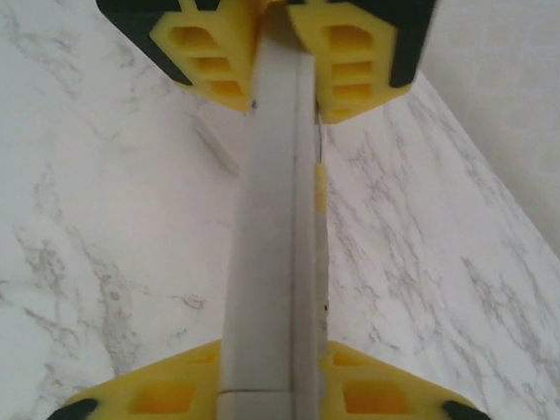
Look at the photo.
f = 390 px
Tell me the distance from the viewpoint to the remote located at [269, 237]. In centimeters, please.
6.8 centimeters.
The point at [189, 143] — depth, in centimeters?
27.9 centimeters.
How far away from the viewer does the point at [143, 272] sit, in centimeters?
22.2 centimeters.
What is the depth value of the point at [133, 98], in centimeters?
27.2 centimeters.
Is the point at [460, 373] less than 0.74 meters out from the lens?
Yes.
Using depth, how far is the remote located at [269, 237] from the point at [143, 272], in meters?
0.174 meters.
